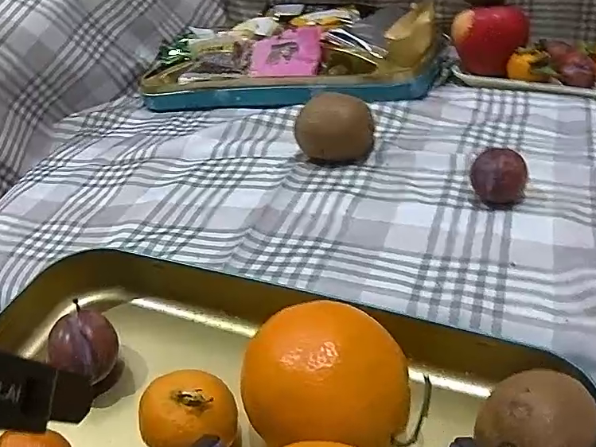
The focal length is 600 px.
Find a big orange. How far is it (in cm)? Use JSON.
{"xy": [321, 372], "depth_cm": 22.8}
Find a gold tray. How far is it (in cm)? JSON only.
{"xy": [176, 315], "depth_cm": 33.0}
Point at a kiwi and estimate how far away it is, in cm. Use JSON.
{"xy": [538, 422], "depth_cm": 22.0}
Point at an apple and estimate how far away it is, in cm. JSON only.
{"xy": [489, 35], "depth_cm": 50.6}
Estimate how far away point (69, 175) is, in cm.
47.2
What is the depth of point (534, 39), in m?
0.592
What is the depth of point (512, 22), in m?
0.500
